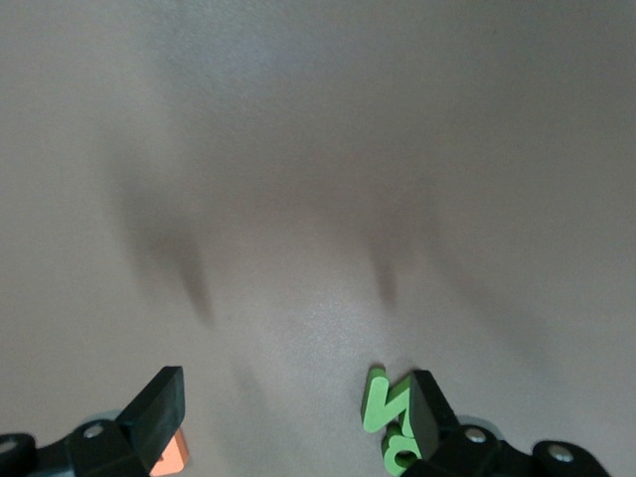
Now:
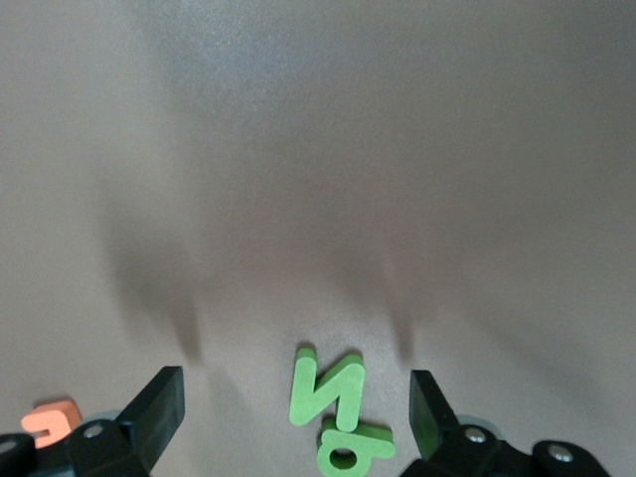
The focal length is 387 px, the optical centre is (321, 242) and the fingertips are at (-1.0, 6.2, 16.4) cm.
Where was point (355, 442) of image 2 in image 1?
[414, 445]
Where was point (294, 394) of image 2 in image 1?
[368, 408]
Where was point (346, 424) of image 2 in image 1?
[409, 431]
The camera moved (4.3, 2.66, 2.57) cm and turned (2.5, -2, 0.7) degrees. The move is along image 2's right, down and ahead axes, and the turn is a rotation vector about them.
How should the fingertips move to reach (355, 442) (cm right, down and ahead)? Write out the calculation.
Same point in image 1: (414, 445)
Lens distortion: small
Without the rotation = (414, 445) rotated by (-2.5, 2, -0.7) degrees = (434, 468)
Disparity in x = 434 - 355 = 79 px
Pixels from centre = 434 - 321 = 113 px
Depth = (focal length * move right - pixels from centre * move ahead) / disparity = (387 * 4.3 - 113 * 2.57) / 79 = (1664.1 - 290.41) / 79 = 1373.69 / 79 = 17.4 cm
Right of the camera = (x - centre x) * depth / focal length = (355 - 321) * 17.4 / 387 = 1.5 cm
Down from the camera = (y - centre y) * depth / focal length = (442 - 242) * 17.4 / 387 = 9.0 cm
Offset = (right, down, depth) - fingertips = (1.5, 9.0, 17.4) - (-1.0, 6.2, 16.4) = (2.5, 2.8, 1.0) cm
Between the fingers? no
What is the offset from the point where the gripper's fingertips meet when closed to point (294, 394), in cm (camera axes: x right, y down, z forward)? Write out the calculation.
Same point in image 1: (368, 408)
Lens distortion: small
Without the rotation = (368, 408) rotated by (-2.5, 2, -0.7) degrees = (385, 429)
Disparity in x = 385 - 294 = 91 px
Pixels from centre = 385 - 321 = 64 px
Depth = (focal length * move right - pixels from centre * move ahead) / disparity = (387 * 4.3 - 64 * 2.57) / 91 = (1664.1 - 164.48) / 91 = 1499.62 / 91 = 16.5 cm
Right of the camera = (x - centre x) * depth / focal length = (294 - 321) * 16.5 / 387 = -1.2 cm
Down from the camera = (y - centre y) * depth / focal length = (394 - 242) * 16.5 / 387 = 6.5 cm
Offset = (right, down, depth) - fingertips = (-1.2, 6.5, 16.5) - (-1.0, 6.2, 16.4) = (-0.2, 0.3, 0.1) cm
Between the fingers? yes
